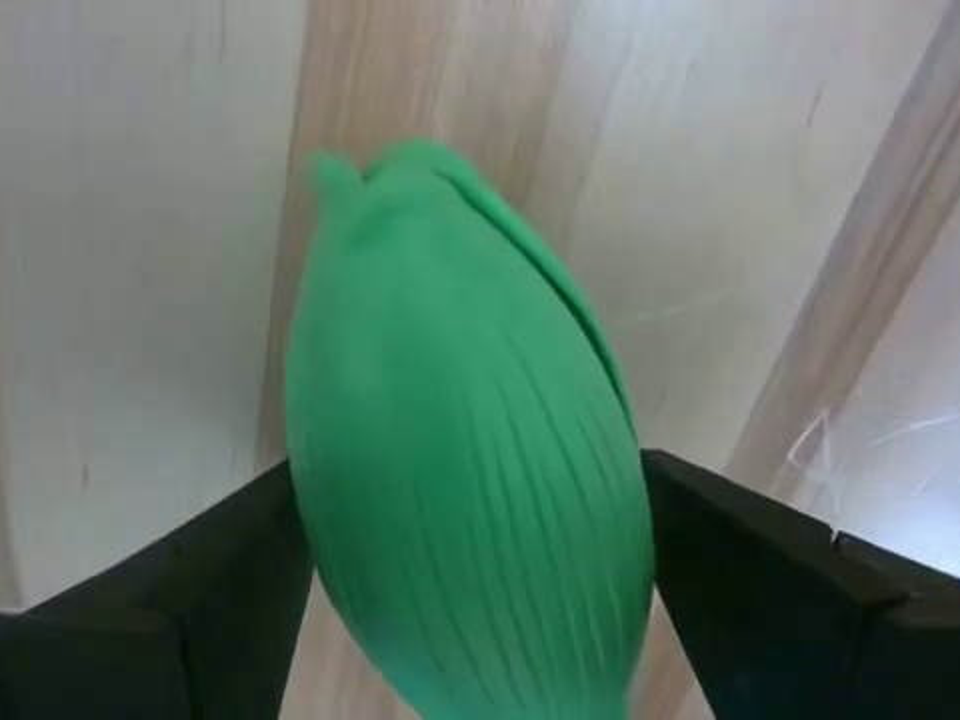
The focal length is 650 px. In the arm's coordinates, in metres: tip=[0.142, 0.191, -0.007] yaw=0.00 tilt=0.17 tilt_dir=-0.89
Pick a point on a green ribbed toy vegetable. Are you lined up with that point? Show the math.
Green ribbed toy vegetable: at (465, 441)
Spot straight below the gripper: (478, 476)
Gap right in the picture ≈ -0.008 m
Gap up in the picture ≈ 0.026 m
Picture right, in the arm's axes = (cos(yaw), sin(yaw)) = (cos(0.00), sin(0.00)) = (1.000, 0.000)
Picture up, in the arm's axes = (-sin(yaw), cos(yaw)) = (0.000, 1.000)
Move = gap right × picture right + gap up × picture up = -0.008 × (1.000, 0.000) + 0.026 × (0.000, 1.000) = (-0.008, 0.026) m
Target = tip + move = (0.142, 0.191) + (-0.008, 0.026) = (0.134, 0.217) m
Distance to move = √((-0.008)² + 0.026²) = 0.027 m
Lined up (within 0.02 m)? 0.027 ≥ 0.02, so no
